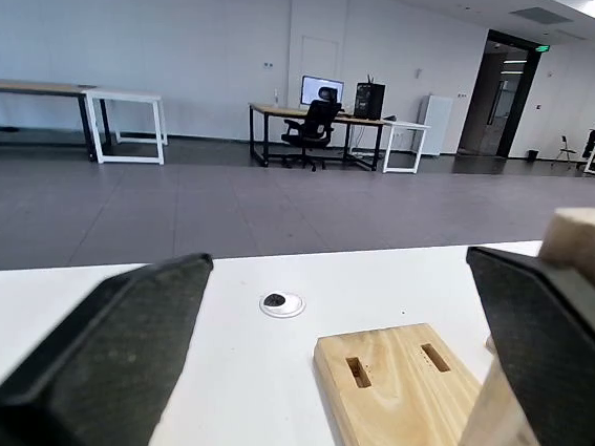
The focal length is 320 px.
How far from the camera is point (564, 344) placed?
0.181 feet

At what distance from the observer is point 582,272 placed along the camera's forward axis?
6.7 cm

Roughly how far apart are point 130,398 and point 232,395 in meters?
0.265

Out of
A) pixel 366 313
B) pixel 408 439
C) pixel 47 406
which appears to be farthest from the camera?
pixel 366 313

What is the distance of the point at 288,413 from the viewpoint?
0.273 m

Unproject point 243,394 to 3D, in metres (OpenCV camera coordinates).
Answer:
(-0.050, 0.161, 0.292)

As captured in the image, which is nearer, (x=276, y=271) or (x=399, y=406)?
(x=399, y=406)

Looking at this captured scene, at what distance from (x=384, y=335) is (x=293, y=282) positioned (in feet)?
0.606

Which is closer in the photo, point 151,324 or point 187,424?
point 151,324

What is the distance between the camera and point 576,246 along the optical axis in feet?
0.224

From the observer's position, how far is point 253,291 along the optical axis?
456 mm

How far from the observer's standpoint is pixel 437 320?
1.436 ft

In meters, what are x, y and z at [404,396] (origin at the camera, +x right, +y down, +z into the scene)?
(0.092, 0.150, 0.259)

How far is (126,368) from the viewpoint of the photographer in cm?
6.1

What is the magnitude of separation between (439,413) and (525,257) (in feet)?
0.769

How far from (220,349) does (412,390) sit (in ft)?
0.663

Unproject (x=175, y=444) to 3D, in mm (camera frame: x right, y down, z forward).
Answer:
(-98, 179, 252)

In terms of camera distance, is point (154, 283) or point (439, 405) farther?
point (439, 405)

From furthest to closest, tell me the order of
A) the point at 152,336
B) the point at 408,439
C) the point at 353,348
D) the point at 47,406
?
the point at 353,348 → the point at 408,439 → the point at 152,336 → the point at 47,406

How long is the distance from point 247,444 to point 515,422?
21.7 cm

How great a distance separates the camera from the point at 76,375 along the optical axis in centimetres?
5.1

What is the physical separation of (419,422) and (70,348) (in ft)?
0.875

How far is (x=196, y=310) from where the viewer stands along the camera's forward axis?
9.3 centimetres
